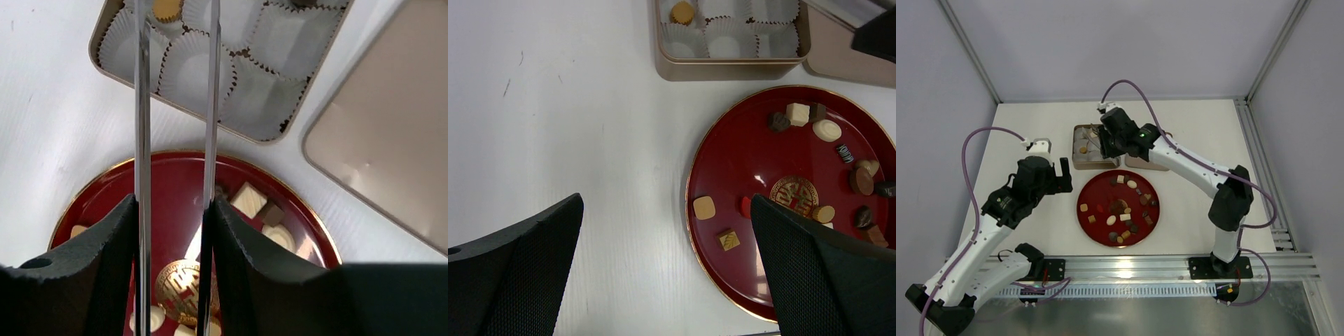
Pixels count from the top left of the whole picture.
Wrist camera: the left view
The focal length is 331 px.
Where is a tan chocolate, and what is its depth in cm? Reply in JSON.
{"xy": [166, 1], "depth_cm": 30.4}
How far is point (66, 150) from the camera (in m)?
0.354
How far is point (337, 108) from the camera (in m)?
0.301
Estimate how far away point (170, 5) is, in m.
0.303
